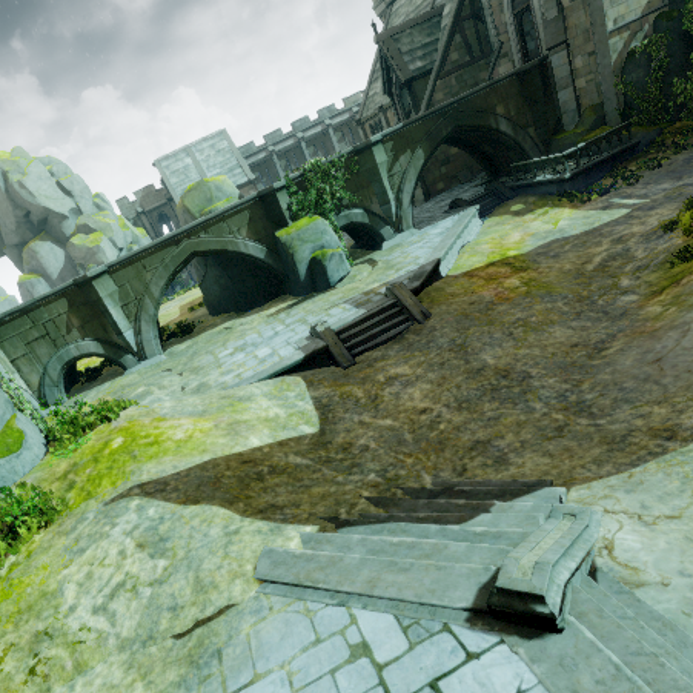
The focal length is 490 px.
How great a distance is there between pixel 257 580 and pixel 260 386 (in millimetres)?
8280

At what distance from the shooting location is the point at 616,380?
1072 centimetres

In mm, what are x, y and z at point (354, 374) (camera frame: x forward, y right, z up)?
(14782, 178, -881)

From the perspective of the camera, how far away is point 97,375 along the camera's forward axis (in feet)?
79.8

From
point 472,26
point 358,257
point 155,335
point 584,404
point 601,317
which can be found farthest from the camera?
point 472,26

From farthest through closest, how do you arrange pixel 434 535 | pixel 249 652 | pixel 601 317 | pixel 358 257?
1. pixel 358 257
2. pixel 601 317
3. pixel 434 535
4. pixel 249 652

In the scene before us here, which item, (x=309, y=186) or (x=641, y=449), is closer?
(x=641, y=449)

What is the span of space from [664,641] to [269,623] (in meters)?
4.40

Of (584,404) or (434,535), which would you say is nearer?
(434,535)

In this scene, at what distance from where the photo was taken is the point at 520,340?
537 inches

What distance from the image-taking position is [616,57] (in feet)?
84.3

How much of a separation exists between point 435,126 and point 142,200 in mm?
40423

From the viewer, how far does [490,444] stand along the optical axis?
32.3ft

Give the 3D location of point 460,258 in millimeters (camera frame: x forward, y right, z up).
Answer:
(21883, 4707, 3592)

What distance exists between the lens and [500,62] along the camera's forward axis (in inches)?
1202

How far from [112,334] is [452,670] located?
862 inches

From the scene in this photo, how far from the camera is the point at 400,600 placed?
19.1 feet

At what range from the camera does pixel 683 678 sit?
13.8ft

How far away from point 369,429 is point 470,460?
2916mm

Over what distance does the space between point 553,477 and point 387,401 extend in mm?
5138

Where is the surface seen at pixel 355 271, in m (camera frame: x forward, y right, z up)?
(23.19, 0.32, 3.35)

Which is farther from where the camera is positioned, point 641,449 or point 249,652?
point 641,449

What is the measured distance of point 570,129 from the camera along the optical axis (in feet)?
91.8
